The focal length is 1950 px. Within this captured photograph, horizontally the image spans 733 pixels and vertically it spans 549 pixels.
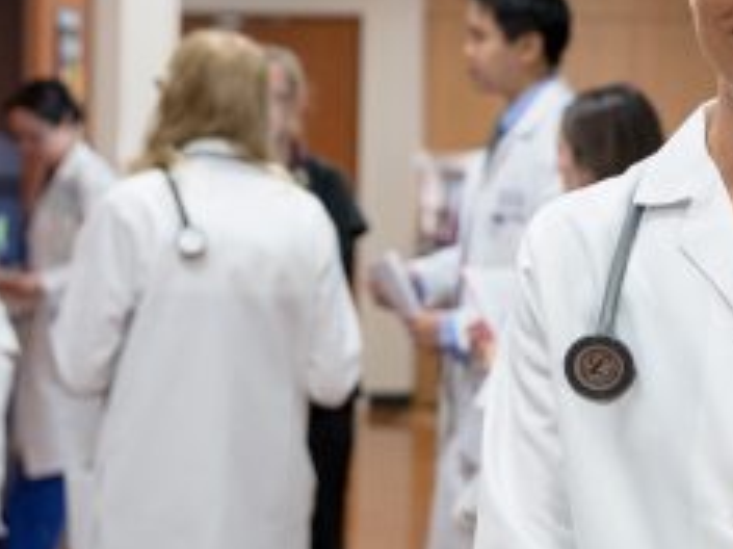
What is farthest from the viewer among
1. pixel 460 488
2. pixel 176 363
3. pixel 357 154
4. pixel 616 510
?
pixel 357 154

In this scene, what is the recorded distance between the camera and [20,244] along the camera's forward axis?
23.2ft

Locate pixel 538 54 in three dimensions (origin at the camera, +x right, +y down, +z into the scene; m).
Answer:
(0.37, -0.47, 4.18)

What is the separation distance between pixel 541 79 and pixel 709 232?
274 cm

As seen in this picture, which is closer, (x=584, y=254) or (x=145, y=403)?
(x=584, y=254)

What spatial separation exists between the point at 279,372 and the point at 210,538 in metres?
0.29

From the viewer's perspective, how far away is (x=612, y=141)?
3.34 metres

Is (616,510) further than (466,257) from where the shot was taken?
No

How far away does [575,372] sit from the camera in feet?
4.73

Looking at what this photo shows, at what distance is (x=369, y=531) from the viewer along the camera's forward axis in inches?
295

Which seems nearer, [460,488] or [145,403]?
[145,403]

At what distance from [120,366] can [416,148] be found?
330 inches

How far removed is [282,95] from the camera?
4543 mm

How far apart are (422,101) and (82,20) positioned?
15.2 feet

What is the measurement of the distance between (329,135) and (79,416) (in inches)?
284

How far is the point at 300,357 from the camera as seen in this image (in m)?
3.29

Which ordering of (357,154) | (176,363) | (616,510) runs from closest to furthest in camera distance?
(616,510)
(176,363)
(357,154)

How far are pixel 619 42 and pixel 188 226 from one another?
8918mm

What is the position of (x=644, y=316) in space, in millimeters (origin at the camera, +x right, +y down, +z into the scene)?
(211, 32, 1472)

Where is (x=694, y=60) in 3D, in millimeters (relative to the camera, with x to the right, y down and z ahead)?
(1984, -1297, 11697)

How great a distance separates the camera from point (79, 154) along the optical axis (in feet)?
19.6

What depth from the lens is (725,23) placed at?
1422 millimetres

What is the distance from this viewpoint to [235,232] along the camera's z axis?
3.18 metres
